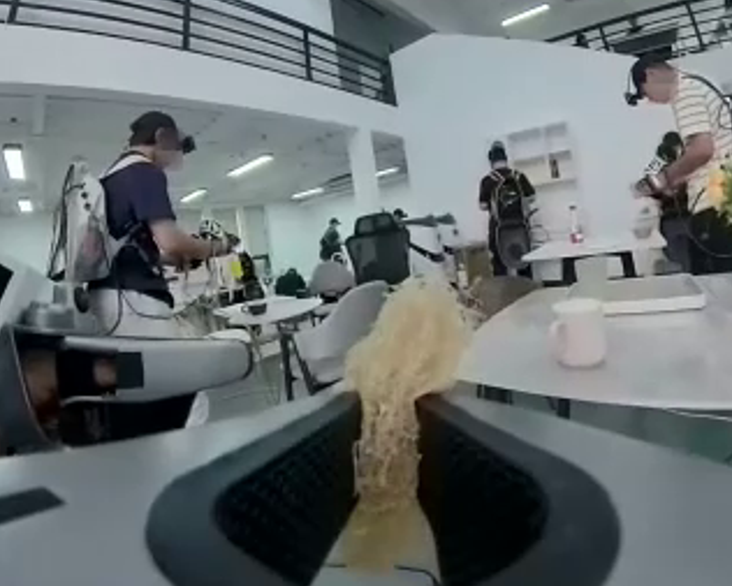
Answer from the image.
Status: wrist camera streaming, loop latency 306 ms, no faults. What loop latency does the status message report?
The reported loop latency is 306 ms.
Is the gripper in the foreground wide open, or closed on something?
The gripper is closed on something, with its jaws held apart by what is between them.
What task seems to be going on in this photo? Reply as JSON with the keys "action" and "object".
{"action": "holding or moving", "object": "clump of pale, stringy material"}
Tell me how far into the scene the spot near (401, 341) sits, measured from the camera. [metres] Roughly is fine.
0.1
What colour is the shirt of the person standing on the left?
Dark navy blue
